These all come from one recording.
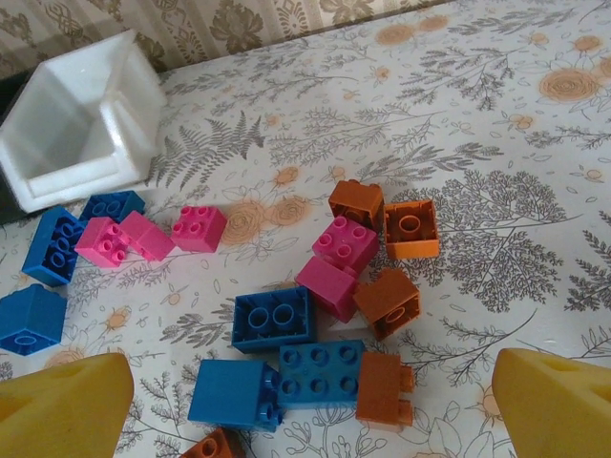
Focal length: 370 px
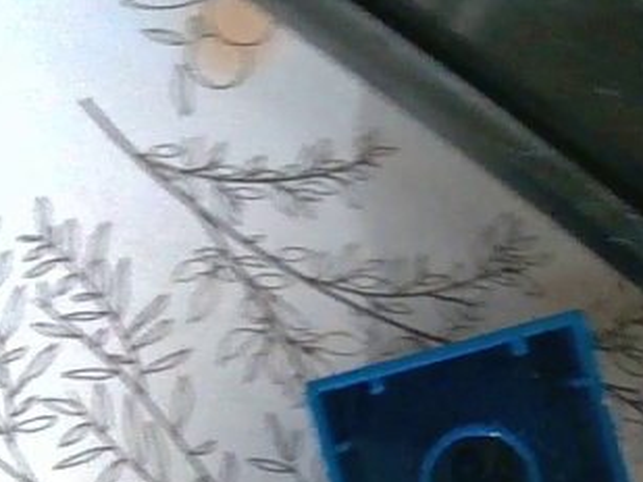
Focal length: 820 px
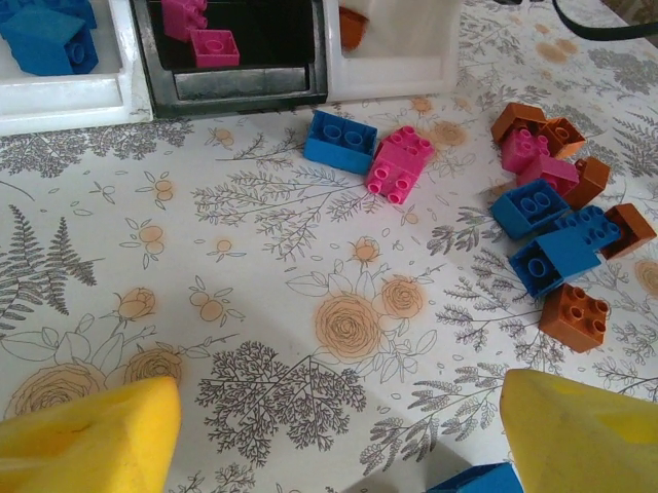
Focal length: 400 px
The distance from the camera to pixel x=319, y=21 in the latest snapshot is 272mm.
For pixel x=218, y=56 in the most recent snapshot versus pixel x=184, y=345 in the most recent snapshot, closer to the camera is pixel x=184, y=345 in the most recent snapshot.
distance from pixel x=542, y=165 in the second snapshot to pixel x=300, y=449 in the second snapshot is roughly 52mm
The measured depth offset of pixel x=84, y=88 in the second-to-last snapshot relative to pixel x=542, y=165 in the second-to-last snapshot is 38mm.
